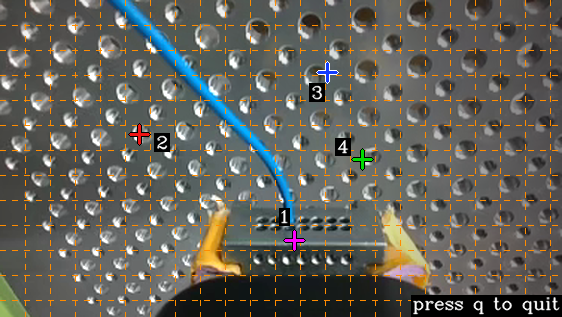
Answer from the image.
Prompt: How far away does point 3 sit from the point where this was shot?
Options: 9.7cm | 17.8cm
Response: 17.8cm

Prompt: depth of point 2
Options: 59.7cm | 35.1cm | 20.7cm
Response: 20.7cm

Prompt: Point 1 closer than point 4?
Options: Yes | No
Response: Yes

